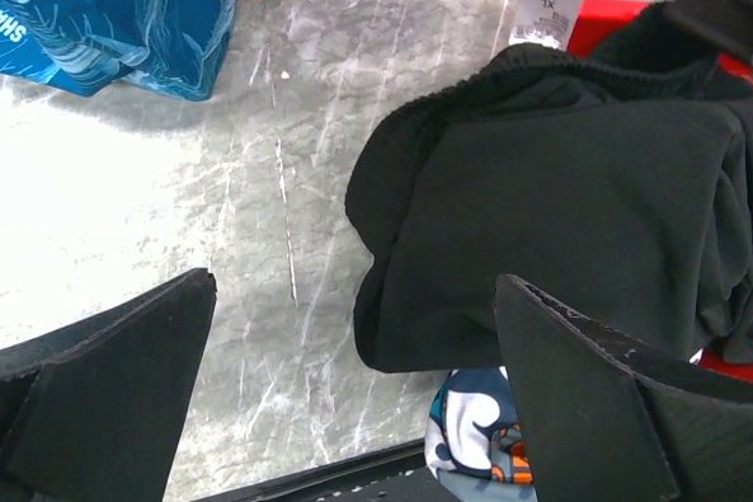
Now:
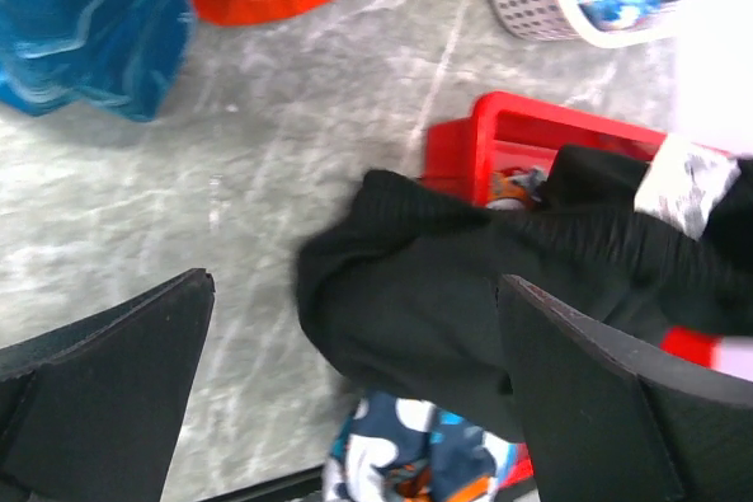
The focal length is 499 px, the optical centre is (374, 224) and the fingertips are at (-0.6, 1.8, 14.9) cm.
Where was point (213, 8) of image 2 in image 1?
out of view
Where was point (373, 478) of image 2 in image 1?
[477, 437]
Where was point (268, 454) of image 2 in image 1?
[372, 423]
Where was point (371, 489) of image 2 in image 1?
[475, 449]
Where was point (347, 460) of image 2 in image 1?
[446, 419]
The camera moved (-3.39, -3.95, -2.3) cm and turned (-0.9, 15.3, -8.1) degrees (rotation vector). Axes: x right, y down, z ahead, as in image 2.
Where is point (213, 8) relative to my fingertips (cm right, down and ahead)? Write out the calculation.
In image 1: out of view, so can't triangulate
Depth ≈ 29.4 cm
Right of the camera ≈ -9.5 cm
Down from the camera ≈ -12.9 cm
From the fingertips = (right, down, depth) - fingertips = (-9.5, -12.9, 29.4) - (-0.6, 1.8, 14.9) = (-8.9, -14.7, 14.5) cm
Would closing now pinch that exact spot? no
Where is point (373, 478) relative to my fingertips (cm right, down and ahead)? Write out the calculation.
In image 1: (477, 437)
Lens distortion: small
Without the rotation = (477, 437) rotated by (0.9, -15.3, 8.1) degrees = (313, 428)
Parallax in x = 313 - 373 = -60 px
Pixels from centre = 313 - 374 = -61 px
Depth = (focal length * move right - pixels from centre * move ahead) / parallax = (499 * (-3.39) - (-61) * (-2.3)) / (-60) = (-1691.61 - 140.3) / (-60) = -1831.91 / (-60) = 30.5 cm
Right of the camera ≈ 0.0 cm
Down from the camera ≈ 15.7 cm
From the fingertips = (right, down, depth) - fingertips = (0.0, 15.7, 30.5) - (-0.6, 1.8, 14.9) = (0.6, 13.9, 15.6) cm
Would closing now pinch that exact spot? no
